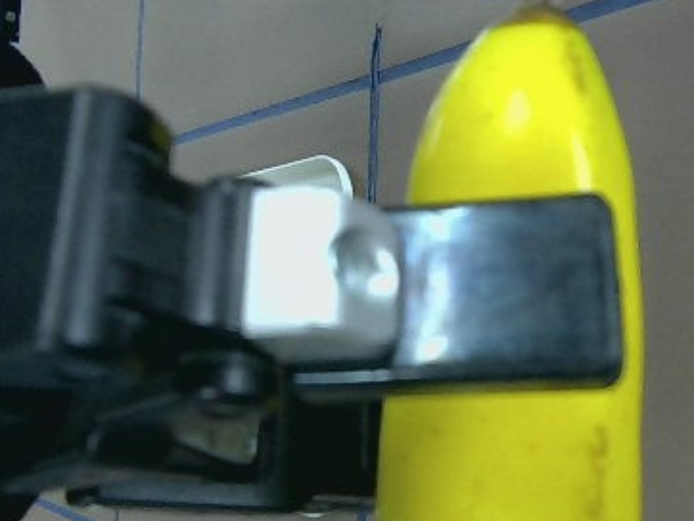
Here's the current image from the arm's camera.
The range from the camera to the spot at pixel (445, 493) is 12.0 cm.
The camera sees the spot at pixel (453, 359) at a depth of 9.3 cm.
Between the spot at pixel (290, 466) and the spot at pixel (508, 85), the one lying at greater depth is the spot at pixel (290, 466).
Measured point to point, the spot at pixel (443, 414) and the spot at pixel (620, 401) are 2.4 cm apart.
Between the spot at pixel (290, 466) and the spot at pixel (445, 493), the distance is 4.1 cm.
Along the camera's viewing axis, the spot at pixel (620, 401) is 11.7 cm out.
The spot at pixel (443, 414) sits 12.2 cm from the camera.
